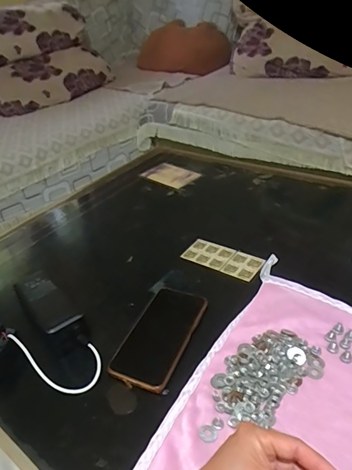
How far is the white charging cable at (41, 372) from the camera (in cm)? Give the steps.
Edge pixels: (8, 338), (97, 350)
Real span parallel to the image plane ≈ 11.4 cm
Span in the image = √((97 - 8)² + (350 - 338)²) = 90 px
Focal length ≈ 370 px
Distance = focal length · real span / span in the image = 370 · 11.4 / 90 = 46.9 cm
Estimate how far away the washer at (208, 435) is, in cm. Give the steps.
Edge pixels: (198, 433), (218, 433)
Real span parallel to the image plane ≈ 2.1 cm
Span in the image = 218 - 198 = 20 px
Distance = focal length · real span / span in the image = 370 · 2.1 / 20 = 38.9 cm
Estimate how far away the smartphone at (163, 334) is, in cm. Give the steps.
Edge pixels: (180, 291), (130, 387)
Real span parallel to the image plane ≈ 14.2 cm
Span in the image = √((180 - 130)² + (387 - 291)²) = 108 px
Distance = focal length · real span / span in the image = 370 · 14.2 / 108 = 48.6 cm
